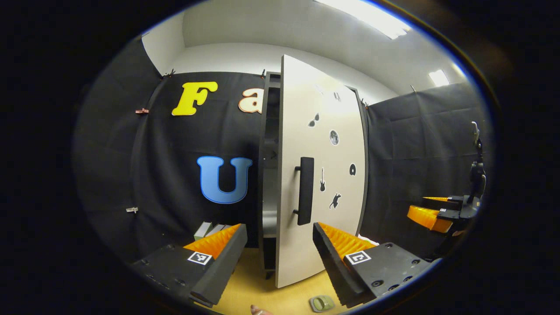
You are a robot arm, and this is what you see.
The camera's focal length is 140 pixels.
less depth (the spot at (362,90) vs the spot at (392,169)) = spot at (392,169)
estimated depth of the spot at (160,137) (cm) = 65.3
the spot at (217,148) z distance from camera (cm) = 78.1
deeper object, the spot at (249,62) vs the spot at (176,197) = spot at (249,62)
the spot at (372,198) distance from lens (cm) = 104.4
